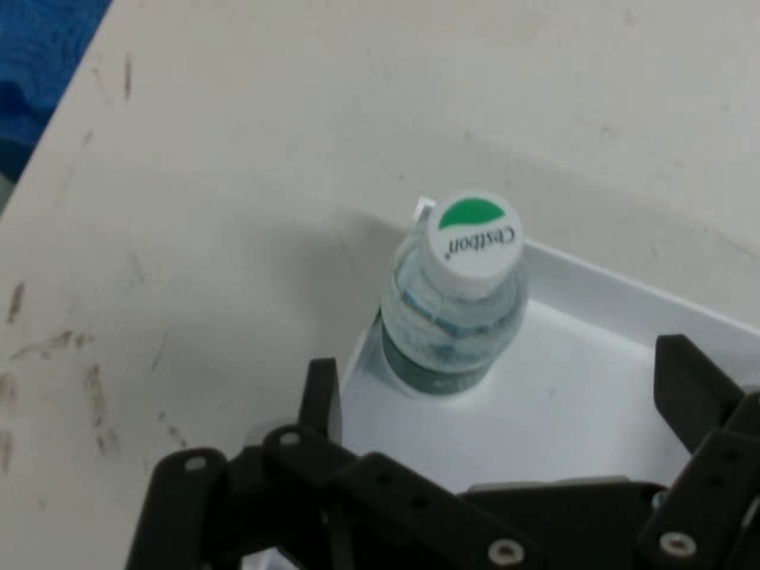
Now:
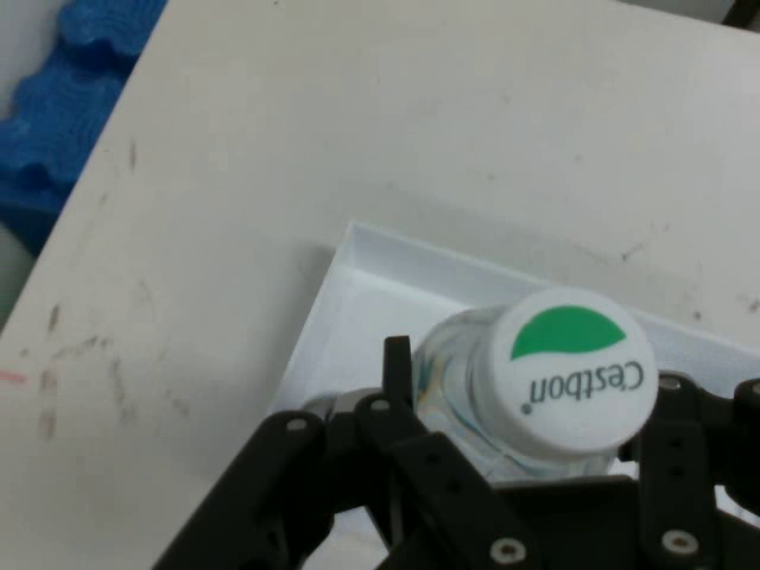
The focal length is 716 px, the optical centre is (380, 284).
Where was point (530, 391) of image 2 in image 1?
moved
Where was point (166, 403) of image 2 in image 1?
[160, 430]
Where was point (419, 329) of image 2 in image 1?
[507, 348]
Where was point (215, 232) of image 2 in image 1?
[233, 193]
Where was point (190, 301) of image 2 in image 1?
[196, 289]
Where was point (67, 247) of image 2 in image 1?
[34, 205]
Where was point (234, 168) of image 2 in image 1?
[262, 102]
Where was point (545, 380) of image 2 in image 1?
moved
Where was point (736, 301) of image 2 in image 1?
out of view
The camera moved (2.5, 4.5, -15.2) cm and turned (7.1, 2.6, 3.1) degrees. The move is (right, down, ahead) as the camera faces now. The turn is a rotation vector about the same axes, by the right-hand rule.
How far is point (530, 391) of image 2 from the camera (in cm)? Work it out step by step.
In image 1: it moved, so can't triangulate
Estimated depth ≈ 13.6 cm
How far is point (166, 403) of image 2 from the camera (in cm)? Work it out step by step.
In image 1: (160, 430)
Lens distortion: small
Corrected for the turn = (160, 430) rotated by (-7.1, -2.6, -3.1) degrees = (127, 542)
Shift in y = 542 - 403 = 139 px
Pixels from centre = 542 - 284 = 258 px
Depth = (focal length * move down - pixels from centre * move ahead) / shift = (716 * 4.5 - 258 * (-15.2)) / 139 = (3222 - (-3921.6)) / 139 = 7143.6 / 139 = 51.4 cm
